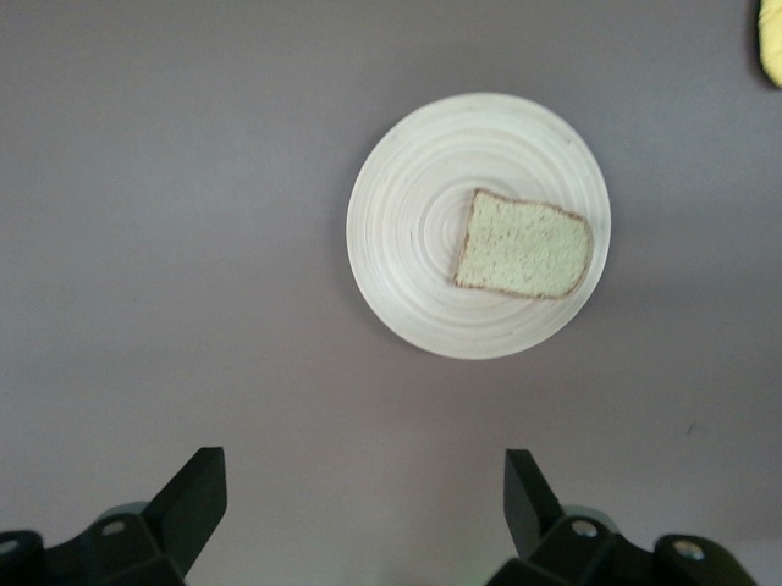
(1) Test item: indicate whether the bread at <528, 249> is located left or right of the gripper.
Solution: Right.
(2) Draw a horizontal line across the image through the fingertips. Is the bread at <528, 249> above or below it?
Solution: Above.
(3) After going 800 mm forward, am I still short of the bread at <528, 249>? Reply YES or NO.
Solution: NO.
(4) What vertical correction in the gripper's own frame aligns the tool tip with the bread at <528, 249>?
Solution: 84 mm up.
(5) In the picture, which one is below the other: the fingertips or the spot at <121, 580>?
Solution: The spot at <121, 580>.
